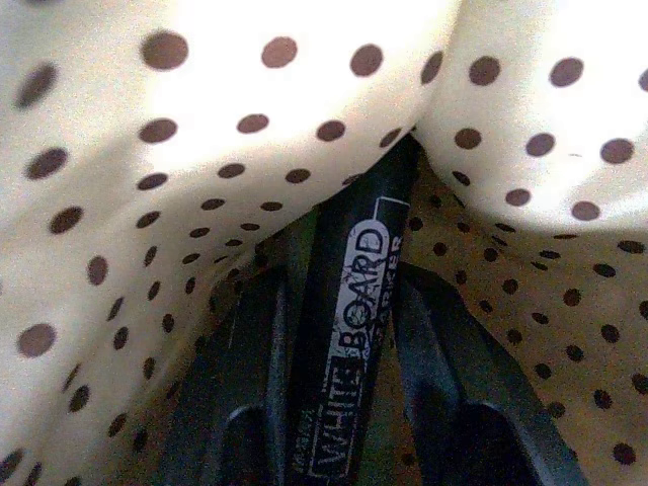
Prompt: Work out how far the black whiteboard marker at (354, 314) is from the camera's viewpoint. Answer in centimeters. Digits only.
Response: 8.5

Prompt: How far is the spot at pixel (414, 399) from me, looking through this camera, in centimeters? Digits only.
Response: 7.8

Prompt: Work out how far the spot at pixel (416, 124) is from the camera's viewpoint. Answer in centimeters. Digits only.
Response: 7.1

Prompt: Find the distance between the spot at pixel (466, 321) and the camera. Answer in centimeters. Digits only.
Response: 7.2

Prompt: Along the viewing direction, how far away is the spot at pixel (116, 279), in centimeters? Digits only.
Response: 6.5

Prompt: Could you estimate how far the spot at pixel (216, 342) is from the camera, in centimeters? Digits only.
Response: 6.9

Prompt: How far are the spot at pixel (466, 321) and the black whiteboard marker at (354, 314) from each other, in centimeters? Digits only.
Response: 2.3

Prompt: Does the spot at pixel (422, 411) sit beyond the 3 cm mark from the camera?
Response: Yes

